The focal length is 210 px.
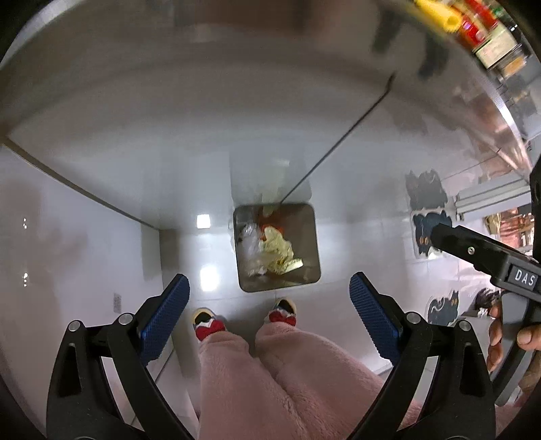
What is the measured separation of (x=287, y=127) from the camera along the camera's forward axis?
0.183 m

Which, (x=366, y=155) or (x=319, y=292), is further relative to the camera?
(x=319, y=292)

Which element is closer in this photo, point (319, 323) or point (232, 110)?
point (232, 110)

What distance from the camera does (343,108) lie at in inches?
6.10

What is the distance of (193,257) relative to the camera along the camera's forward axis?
733 mm

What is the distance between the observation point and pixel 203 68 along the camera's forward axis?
9.9 cm

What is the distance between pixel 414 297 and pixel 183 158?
4.244 ft

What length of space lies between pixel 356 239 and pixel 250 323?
0.594m

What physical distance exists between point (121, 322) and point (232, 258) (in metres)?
0.718

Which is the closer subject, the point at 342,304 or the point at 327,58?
the point at 327,58

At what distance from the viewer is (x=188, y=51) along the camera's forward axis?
0.267 feet

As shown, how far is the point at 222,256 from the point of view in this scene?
759 millimetres

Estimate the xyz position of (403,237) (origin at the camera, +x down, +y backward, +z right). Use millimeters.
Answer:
(107, -975, 731)

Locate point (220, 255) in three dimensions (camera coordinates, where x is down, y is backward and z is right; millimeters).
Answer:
(141, -757, -189)

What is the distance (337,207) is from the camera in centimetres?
62.7

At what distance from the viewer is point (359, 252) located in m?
0.893

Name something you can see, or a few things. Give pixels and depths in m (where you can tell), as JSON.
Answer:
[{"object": "square metal bin", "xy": [313, 237], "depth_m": 0.486}, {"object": "crumpled yellow wrapper", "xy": [279, 250]}, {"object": "clear plastic bag", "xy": [250, 240]}]

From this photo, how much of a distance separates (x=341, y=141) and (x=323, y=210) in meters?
0.443
